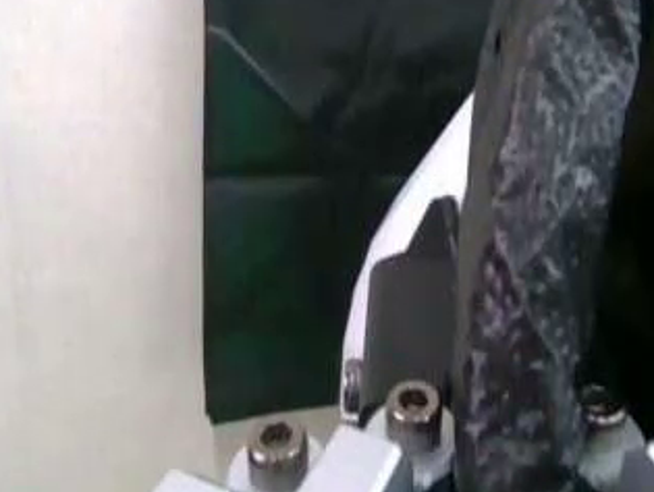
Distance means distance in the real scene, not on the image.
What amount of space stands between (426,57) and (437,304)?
27.5 centimetres

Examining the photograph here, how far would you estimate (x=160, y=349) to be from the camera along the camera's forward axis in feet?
1.434

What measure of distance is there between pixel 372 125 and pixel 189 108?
10.3 cm

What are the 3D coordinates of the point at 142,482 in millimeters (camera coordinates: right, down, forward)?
(-121, 118, 468)

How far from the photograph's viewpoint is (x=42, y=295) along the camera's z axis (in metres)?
0.417

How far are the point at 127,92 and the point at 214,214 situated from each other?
0.068m

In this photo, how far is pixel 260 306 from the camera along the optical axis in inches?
15.65

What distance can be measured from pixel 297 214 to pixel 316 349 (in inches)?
2.54

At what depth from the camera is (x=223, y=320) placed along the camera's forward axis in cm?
39.8

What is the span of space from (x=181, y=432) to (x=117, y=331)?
2.70 inches

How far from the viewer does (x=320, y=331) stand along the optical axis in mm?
407

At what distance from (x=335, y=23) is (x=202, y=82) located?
0.261ft

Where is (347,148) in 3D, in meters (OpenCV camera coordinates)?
(0.013, -0.041, 0.379)

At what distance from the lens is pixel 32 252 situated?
40.6cm

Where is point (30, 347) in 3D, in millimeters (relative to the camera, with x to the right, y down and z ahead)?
(-176, 46, 428)

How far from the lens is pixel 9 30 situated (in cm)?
36.6

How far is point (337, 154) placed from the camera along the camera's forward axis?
37.9cm

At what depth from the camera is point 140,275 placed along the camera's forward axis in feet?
1.373
